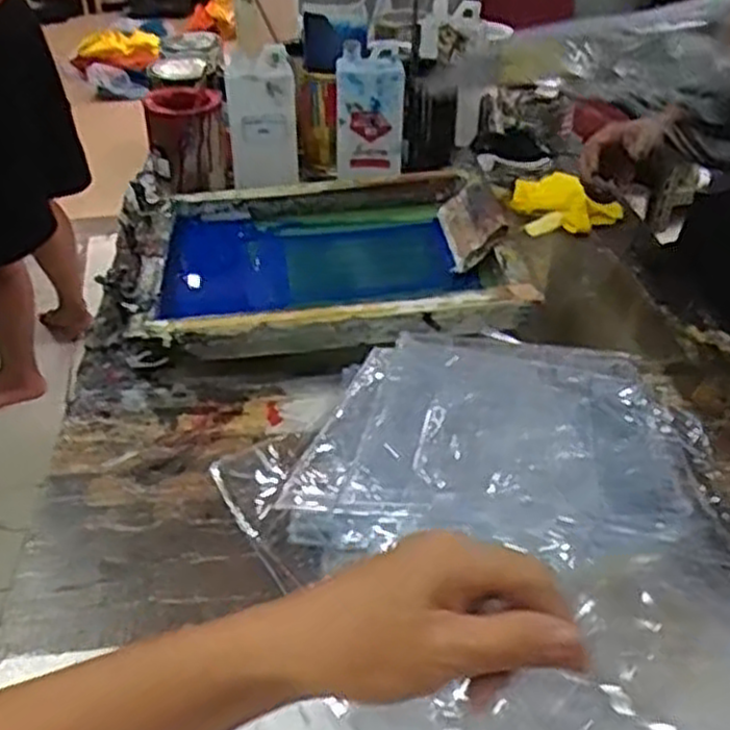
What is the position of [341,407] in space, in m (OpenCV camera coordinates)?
(-0.023, 0.041, 0.786)

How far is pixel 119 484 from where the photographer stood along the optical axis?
0.762m

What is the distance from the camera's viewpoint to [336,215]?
4.015 ft

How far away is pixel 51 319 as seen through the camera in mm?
2462

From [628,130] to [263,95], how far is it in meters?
0.515

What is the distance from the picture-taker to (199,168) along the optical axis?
1256 mm

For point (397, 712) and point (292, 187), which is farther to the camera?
point (292, 187)

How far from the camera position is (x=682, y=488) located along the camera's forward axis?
689 millimetres

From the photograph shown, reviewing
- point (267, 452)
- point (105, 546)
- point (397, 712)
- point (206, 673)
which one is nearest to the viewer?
point (206, 673)

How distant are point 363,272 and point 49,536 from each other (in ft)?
1.720

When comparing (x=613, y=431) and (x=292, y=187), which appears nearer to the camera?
(x=613, y=431)

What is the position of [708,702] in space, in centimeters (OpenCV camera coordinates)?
(23.1, 22.7, 55.1)

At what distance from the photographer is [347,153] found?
4.157 feet

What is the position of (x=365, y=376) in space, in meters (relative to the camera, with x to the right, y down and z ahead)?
(0.000, 0.011, 0.826)

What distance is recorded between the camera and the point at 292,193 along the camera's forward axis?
3.919 ft

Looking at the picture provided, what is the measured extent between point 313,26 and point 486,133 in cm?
34.9

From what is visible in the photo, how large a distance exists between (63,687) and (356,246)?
84.3 cm

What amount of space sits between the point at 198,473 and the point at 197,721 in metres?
0.461

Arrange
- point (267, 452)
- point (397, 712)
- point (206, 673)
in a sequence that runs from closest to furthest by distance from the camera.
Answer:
point (206, 673) < point (397, 712) < point (267, 452)

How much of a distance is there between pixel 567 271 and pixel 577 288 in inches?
1.23

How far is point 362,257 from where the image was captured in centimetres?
108.7

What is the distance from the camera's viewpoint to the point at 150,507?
740 millimetres

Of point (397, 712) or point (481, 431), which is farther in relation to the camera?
point (481, 431)
